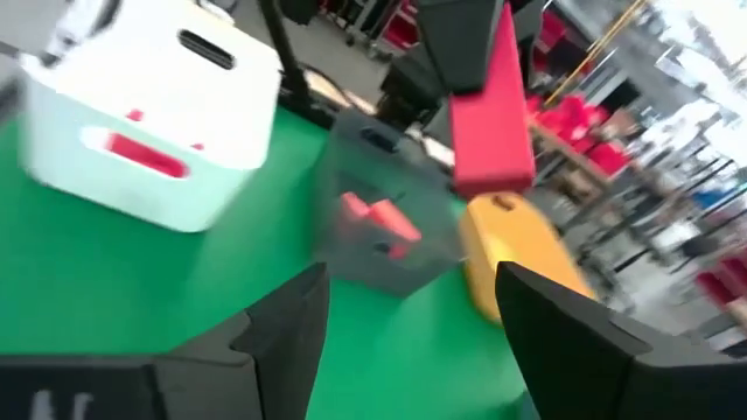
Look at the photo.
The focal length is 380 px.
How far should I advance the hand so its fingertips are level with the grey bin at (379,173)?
The grey bin at (379,173): 0.367 metres.
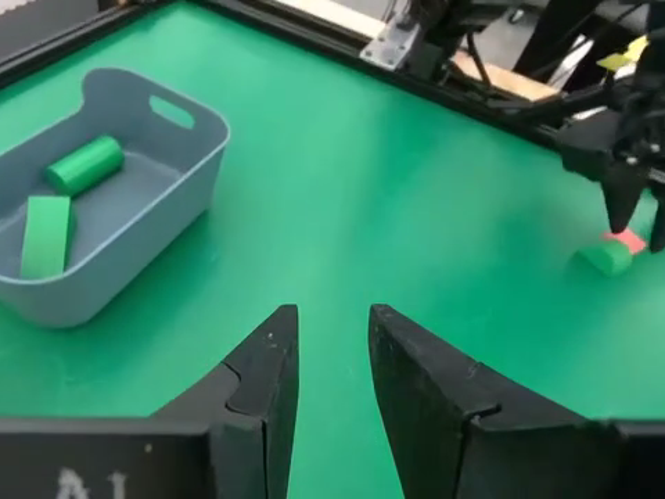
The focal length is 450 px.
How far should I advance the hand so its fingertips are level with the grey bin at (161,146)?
The grey bin at (161,146): 0.324 metres.
